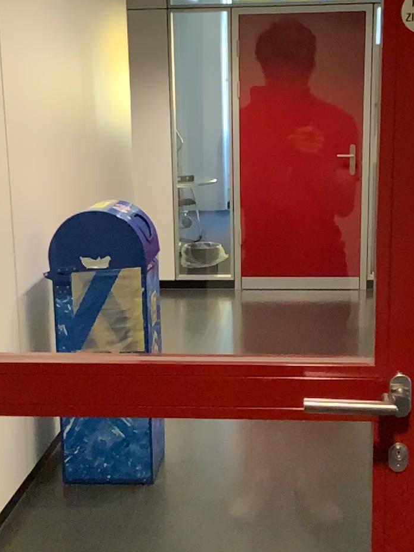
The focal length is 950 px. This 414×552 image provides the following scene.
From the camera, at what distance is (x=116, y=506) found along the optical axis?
3.57 meters

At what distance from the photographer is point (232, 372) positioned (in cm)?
148

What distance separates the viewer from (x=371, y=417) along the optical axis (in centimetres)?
144

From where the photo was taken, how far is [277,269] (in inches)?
126

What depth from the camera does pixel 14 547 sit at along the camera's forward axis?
10.6 ft

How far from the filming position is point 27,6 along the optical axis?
3748 mm

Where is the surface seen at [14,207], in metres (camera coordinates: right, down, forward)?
(-0.73, -0.26, 3.60)

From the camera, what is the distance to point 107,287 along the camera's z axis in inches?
144

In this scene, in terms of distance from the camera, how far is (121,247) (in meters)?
3.63

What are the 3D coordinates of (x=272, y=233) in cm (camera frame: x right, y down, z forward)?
(22, -14, 323)

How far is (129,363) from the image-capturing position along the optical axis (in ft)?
4.96
